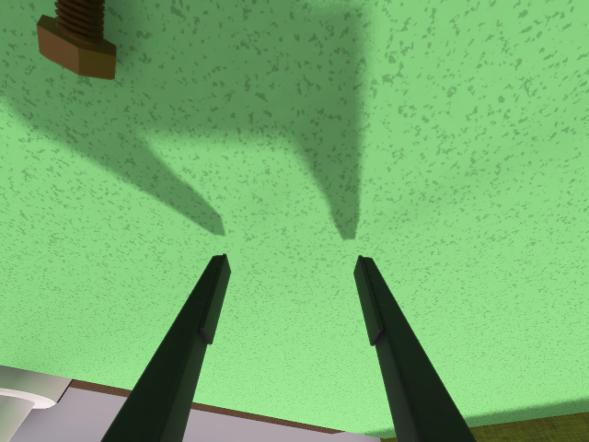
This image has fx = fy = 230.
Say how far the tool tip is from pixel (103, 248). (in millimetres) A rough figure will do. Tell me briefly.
Something like 111 mm.

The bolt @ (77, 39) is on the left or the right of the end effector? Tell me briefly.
That's left.

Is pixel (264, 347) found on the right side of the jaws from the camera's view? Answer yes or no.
no

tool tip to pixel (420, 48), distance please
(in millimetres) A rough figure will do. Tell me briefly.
93 mm in a straight line.

